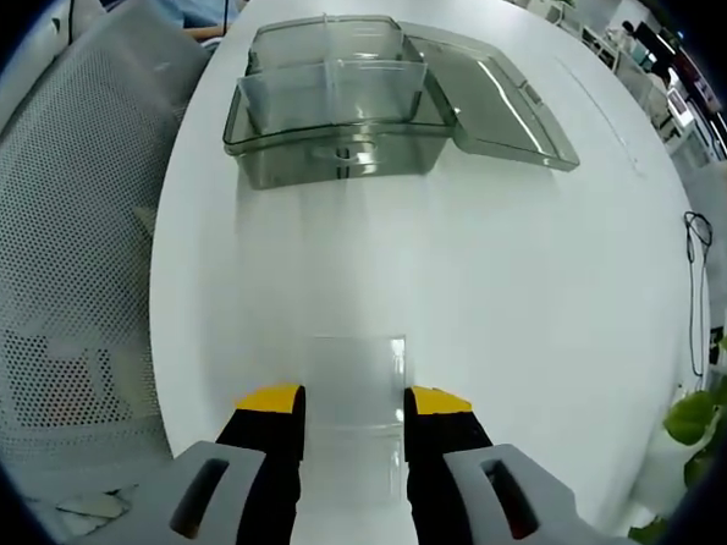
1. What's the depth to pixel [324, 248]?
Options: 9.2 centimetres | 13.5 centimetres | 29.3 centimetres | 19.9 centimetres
13.5 centimetres
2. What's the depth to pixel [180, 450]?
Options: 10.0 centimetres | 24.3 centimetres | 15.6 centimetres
10.0 centimetres
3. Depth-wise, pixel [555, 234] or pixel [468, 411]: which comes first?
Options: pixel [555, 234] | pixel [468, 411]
pixel [468, 411]
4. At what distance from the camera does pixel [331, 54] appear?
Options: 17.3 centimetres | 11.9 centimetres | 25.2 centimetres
17.3 centimetres
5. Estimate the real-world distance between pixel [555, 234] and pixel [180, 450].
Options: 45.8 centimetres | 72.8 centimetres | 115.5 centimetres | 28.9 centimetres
28.9 centimetres
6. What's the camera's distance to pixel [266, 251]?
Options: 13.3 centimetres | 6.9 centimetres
13.3 centimetres
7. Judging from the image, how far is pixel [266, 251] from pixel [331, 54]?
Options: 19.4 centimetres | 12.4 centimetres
19.4 centimetres
